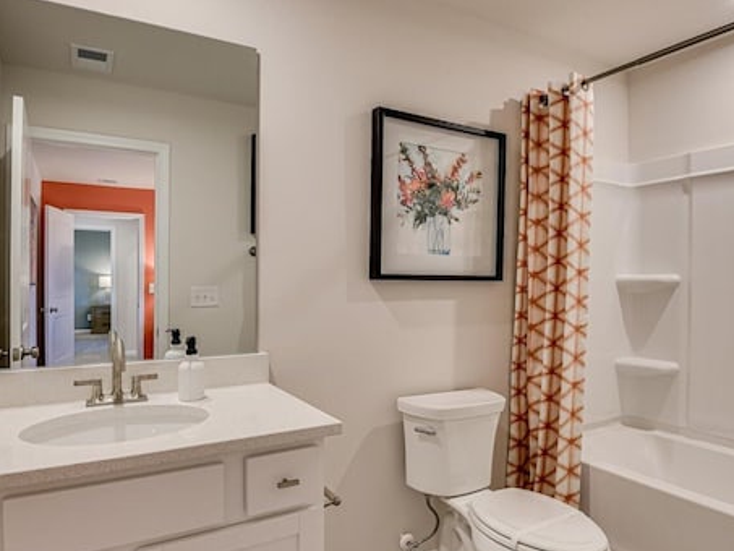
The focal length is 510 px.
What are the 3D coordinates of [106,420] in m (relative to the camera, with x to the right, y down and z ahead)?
(-0.74, 0.41, 1.40)

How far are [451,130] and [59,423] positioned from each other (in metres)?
1.80

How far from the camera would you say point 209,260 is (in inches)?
68.1

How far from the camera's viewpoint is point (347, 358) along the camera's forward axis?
198cm

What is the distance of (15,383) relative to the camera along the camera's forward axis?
1.41 meters

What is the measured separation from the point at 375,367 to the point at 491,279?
72 cm

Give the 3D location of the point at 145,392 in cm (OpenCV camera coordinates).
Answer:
(-70, 37, 158)

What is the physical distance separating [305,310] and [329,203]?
42cm

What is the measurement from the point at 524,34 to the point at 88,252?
7.08ft

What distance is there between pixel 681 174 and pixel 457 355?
5.06 feet

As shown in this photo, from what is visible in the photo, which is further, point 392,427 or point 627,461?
point 627,461

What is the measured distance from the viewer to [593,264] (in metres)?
2.71

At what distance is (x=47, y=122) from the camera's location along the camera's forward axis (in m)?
1.51

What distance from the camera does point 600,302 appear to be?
272 centimetres

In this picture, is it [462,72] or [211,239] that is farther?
[462,72]

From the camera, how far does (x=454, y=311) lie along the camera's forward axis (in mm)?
2266

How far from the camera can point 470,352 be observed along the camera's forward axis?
2.31 metres

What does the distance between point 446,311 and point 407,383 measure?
0.36 metres

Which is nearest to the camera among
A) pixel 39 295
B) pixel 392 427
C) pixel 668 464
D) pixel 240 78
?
pixel 39 295

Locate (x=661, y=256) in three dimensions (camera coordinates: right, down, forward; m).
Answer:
(1.57, -0.10, 2.72)

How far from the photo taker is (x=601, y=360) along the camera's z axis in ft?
8.94

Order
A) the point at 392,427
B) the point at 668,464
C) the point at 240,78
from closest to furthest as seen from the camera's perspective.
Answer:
the point at 240,78 < the point at 392,427 < the point at 668,464

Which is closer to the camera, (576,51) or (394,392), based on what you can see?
(394,392)
